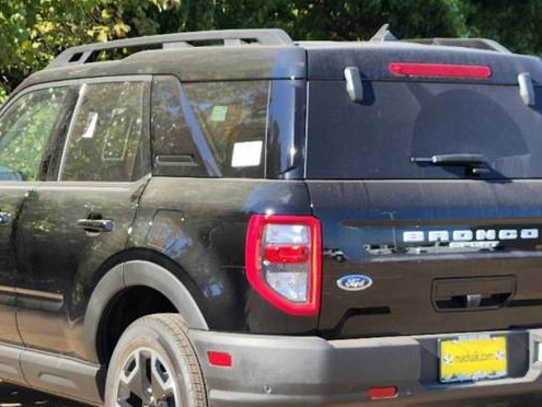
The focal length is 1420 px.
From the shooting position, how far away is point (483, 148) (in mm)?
6046

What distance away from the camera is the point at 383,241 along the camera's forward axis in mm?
5536

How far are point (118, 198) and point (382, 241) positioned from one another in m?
1.27

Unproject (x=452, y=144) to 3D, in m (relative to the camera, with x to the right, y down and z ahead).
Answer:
(0.76, -0.24, 5.97)

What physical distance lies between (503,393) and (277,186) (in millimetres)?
1289

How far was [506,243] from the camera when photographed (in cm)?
587

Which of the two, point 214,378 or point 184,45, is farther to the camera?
point 184,45

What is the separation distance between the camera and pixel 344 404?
5429 millimetres

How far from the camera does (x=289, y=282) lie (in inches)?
212

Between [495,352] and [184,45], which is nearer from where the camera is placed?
[495,352]

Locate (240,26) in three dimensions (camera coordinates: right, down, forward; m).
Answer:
(-0.39, -2.24, 18.14)

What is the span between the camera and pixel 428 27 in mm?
20648

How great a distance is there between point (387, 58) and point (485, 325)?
1171mm

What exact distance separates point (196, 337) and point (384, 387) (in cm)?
77

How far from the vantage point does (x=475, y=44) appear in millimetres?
6658

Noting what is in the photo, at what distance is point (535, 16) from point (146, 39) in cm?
2407

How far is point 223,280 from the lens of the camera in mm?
5490

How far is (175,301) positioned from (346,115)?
1013 millimetres

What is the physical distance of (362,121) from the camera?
5757 mm

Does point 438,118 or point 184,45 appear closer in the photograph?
point 438,118

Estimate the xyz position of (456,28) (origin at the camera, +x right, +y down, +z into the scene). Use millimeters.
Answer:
(2657, -2507, 20659)
